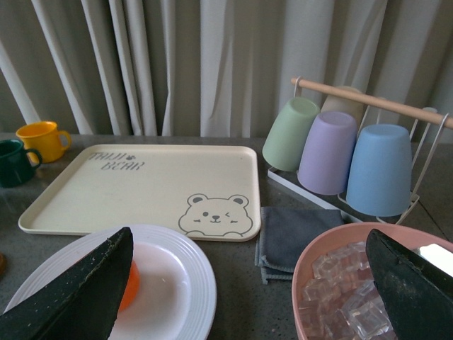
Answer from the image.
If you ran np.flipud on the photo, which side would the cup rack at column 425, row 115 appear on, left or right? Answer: right
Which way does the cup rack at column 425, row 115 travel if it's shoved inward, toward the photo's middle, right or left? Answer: left
